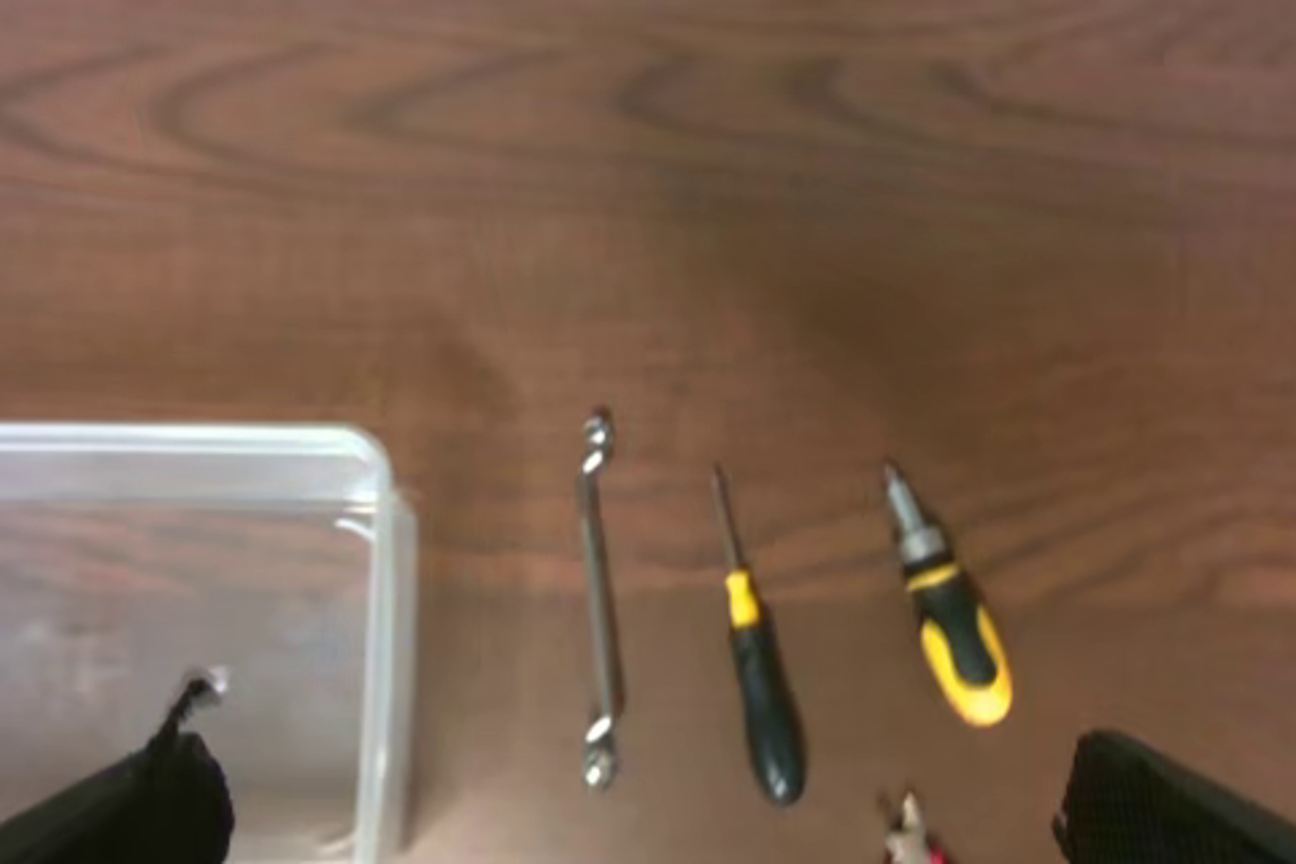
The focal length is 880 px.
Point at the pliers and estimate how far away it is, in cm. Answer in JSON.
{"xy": [911, 859], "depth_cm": 37.7}
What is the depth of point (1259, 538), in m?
0.412
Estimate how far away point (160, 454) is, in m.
0.317
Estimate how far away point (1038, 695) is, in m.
0.396
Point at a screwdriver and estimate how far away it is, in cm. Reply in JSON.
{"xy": [959, 638], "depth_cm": 37.5}
